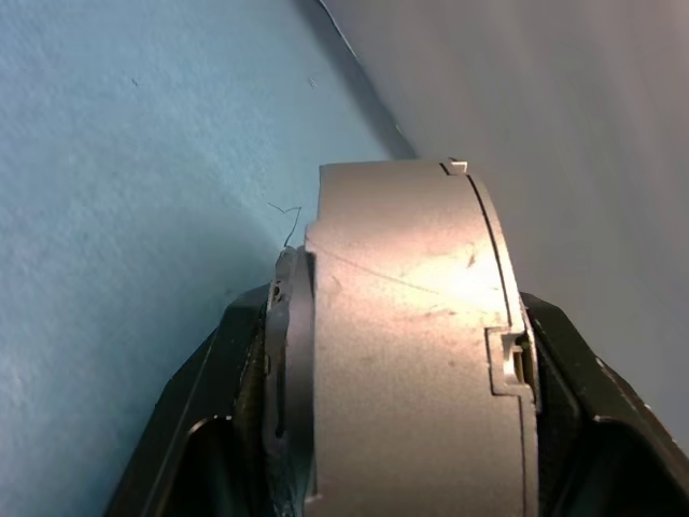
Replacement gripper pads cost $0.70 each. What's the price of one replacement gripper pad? $0.70
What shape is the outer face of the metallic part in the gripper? Curved, like the side of a cylinder
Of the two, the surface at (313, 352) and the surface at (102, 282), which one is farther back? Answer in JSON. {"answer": "surface at (102, 282)"}
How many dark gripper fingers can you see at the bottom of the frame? There are two, one on each side.
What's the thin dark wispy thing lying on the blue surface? Looks like a loose hair or fiber
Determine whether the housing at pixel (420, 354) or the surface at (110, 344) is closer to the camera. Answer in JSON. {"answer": "housing at pixel (420, 354)"}
